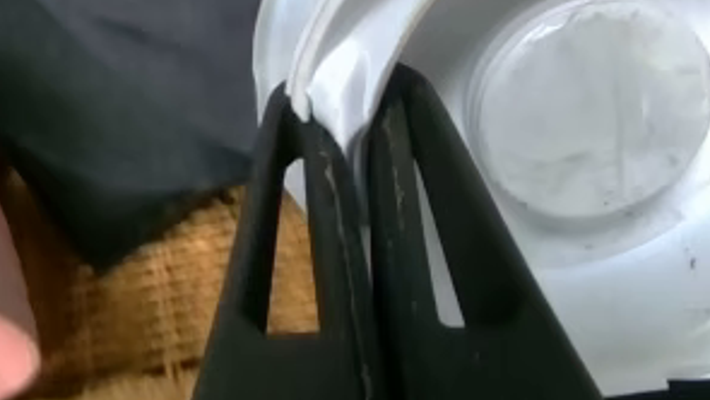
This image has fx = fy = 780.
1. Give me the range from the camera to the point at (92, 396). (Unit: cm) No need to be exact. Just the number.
24
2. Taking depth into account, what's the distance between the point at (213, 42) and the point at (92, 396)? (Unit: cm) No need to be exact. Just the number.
13
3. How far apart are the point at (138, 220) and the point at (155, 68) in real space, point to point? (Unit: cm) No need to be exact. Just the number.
6
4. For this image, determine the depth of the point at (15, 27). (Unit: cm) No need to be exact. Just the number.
18
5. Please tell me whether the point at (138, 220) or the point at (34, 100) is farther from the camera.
point at (138, 220)
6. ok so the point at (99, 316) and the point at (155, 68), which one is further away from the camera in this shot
point at (99, 316)
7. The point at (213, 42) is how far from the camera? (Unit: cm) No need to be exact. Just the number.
19
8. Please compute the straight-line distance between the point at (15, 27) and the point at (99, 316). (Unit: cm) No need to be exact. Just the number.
11
